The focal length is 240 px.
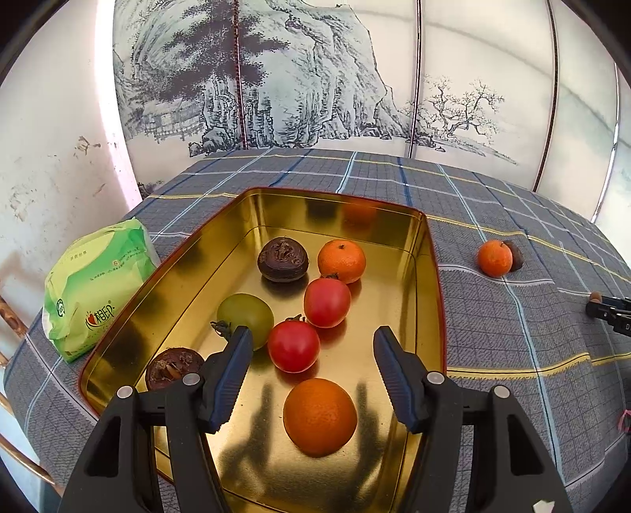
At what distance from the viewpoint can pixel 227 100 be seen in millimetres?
544

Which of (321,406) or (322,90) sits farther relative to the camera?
(322,90)

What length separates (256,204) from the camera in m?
0.240

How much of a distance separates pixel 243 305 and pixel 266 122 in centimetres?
63.9

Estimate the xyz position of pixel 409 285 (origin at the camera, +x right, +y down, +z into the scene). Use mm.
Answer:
(81, 14, 196)

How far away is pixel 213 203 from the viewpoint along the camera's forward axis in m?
0.320

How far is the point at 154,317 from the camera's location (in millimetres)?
141

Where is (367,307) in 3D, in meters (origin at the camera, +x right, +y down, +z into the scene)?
(0.041, 0.030, 0.181)

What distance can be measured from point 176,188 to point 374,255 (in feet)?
1.230

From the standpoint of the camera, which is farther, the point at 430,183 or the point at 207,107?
the point at 207,107

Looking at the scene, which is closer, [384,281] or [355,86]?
[384,281]

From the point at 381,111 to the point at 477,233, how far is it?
1.580ft

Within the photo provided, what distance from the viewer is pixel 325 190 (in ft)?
1.132

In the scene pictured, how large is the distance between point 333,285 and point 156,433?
15.6 centimetres

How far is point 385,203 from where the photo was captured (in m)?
0.202

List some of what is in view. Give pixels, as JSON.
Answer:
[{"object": "green packet", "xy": [95, 284]}]

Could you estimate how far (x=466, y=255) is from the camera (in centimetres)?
23.2

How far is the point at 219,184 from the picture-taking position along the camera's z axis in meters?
0.378
